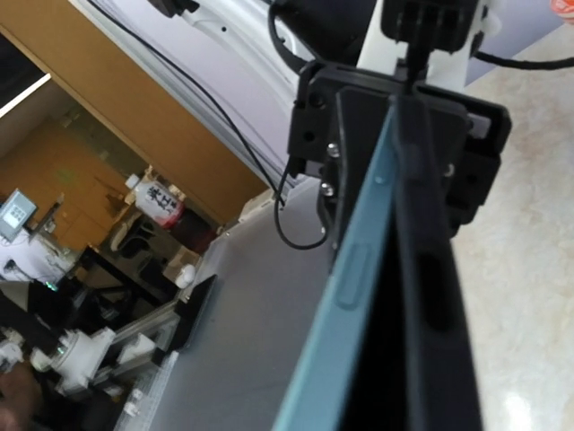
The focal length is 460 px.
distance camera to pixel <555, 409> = 0.26 m
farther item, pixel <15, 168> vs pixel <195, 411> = pixel <15, 168>
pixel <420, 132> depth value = 0.12 m
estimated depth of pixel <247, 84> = 0.76 m
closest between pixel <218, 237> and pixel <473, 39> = pixel <473, 39>
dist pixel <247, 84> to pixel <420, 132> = 0.68 m
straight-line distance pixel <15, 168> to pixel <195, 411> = 5.68 m
